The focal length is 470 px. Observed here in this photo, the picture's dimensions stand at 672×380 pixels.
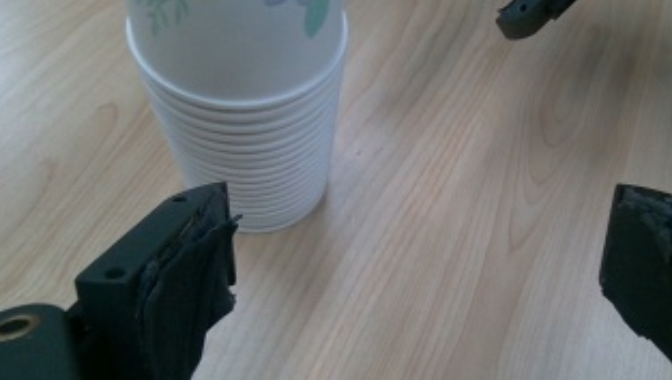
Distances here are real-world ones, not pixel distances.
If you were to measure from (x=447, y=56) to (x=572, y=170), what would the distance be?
0.105 m

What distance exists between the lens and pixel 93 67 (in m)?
0.269

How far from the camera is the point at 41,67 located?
266 mm

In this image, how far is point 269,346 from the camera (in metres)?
0.201

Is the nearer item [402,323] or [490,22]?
[402,323]

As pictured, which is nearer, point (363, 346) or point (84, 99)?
point (363, 346)

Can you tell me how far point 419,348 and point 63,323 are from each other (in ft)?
0.545

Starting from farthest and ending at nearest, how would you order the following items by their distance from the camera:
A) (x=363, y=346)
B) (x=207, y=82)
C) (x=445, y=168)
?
(x=445, y=168) > (x=363, y=346) > (x=207, y=82)

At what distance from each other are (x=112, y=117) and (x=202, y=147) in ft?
0.366

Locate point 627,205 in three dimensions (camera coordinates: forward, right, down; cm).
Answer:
(8.5, 5.6, 0.3)

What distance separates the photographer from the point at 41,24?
11.05 inches

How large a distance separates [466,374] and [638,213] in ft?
0.465

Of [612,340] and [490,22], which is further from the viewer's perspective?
[490,22]

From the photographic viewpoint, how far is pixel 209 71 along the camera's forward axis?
0.450 ft

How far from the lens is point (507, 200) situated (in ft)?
0.808

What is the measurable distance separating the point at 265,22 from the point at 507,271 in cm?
16.8

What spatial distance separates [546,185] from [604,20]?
0.537ft

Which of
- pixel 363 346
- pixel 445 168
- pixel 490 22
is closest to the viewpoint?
pixel 363 346

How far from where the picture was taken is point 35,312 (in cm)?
6.9

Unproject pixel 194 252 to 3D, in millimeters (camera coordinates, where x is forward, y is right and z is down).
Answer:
(83, -24, 11)

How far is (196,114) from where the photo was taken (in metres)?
0.153

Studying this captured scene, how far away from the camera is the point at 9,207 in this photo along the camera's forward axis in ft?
0.736

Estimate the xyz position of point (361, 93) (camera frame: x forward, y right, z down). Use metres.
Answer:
(0.275, 0.016, -0.057)
